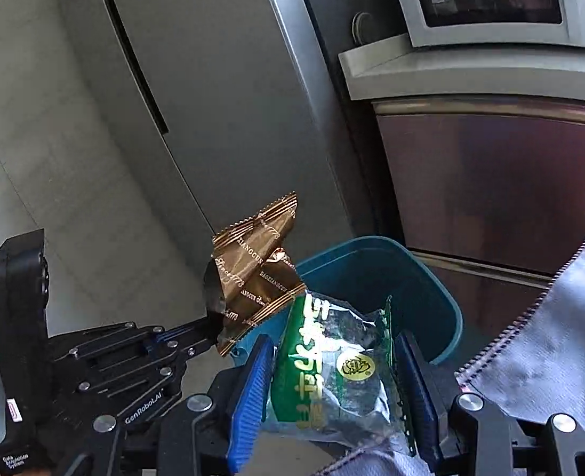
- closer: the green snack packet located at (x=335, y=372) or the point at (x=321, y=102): green snack packet located at (x=335, y=372)
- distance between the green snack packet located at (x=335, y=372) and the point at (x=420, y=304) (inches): 10
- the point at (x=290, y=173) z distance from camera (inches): 24
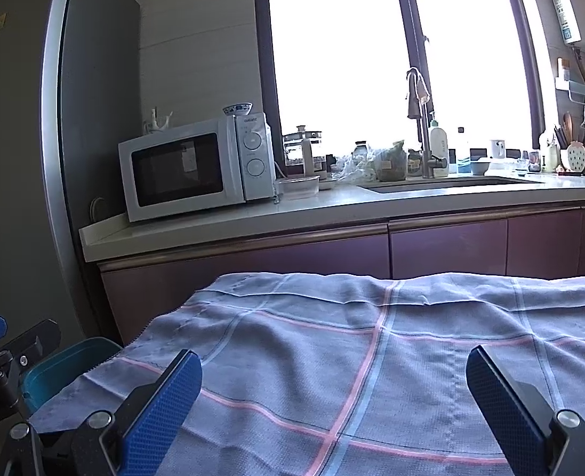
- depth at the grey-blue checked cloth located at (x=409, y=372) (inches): 10
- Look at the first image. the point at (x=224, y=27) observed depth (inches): 19
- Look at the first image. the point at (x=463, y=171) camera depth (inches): 19
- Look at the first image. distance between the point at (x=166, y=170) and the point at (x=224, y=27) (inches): 23
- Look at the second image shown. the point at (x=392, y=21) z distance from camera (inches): 48
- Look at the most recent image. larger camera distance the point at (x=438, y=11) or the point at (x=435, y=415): point at (x=438, y=11)
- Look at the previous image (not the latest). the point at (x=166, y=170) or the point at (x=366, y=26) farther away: point at (x=166, y=170)
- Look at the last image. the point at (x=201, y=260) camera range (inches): 28
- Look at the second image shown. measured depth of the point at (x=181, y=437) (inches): 8
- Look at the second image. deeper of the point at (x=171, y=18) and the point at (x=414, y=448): point at (x=171, y=18)
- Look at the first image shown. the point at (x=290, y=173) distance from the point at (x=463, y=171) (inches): 12
